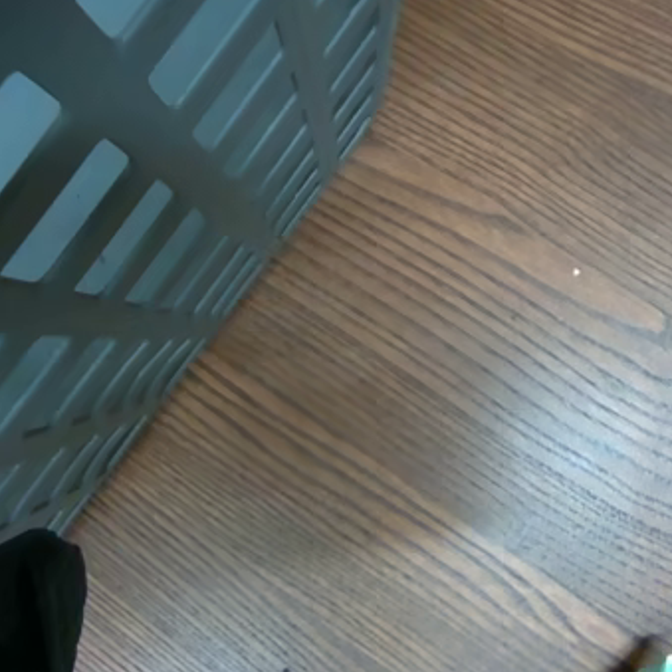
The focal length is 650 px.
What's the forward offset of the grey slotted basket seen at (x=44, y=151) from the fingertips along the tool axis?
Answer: Roughly 2.9 centimetres ahead of the tips.
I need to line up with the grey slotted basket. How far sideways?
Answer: Should be 5.0 centimetres to the left.
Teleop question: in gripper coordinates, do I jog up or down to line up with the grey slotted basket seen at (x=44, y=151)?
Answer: Shift up.
